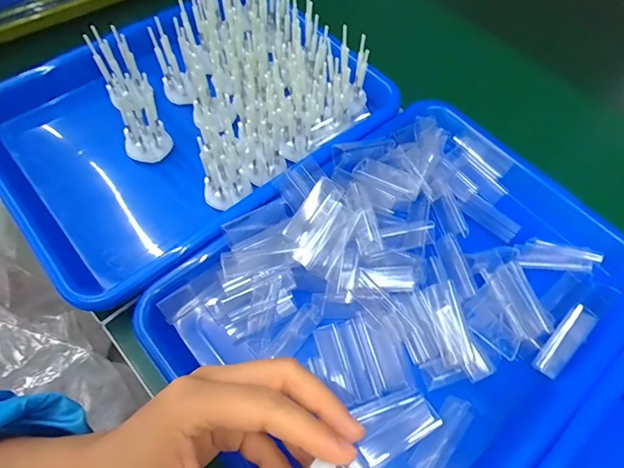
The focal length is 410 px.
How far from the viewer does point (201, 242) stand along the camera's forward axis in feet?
0.980

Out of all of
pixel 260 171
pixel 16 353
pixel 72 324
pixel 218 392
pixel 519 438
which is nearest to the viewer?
pixel 218 392

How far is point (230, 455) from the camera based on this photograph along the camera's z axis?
226 millimetres

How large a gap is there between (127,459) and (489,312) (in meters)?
0.256

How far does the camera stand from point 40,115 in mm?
356

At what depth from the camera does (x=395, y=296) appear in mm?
300

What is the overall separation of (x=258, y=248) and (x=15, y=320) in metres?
0.575

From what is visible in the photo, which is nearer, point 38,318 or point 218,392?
point 218,392

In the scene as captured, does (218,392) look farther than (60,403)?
No

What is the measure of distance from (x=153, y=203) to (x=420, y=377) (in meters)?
0.248

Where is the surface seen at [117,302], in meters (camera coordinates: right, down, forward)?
(-0.132, 0.047, 0.276)

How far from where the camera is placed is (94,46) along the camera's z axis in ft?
1.208

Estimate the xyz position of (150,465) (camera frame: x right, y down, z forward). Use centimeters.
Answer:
(-7.1, 10.2, 17.9)

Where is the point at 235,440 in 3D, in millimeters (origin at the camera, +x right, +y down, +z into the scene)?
(-42, 113, 223)

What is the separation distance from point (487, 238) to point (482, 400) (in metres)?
0.131

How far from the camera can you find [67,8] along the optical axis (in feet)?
1.225

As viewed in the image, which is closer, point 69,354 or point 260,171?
point 260,171

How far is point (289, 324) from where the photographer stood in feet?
0.972

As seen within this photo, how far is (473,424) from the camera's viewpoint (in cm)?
27.1

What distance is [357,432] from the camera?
7.91 inches

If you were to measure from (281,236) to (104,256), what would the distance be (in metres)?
0.136

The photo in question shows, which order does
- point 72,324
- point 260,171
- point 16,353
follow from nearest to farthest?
point 260,171
point 16,353
point 72,324

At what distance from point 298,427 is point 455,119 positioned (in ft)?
0.988
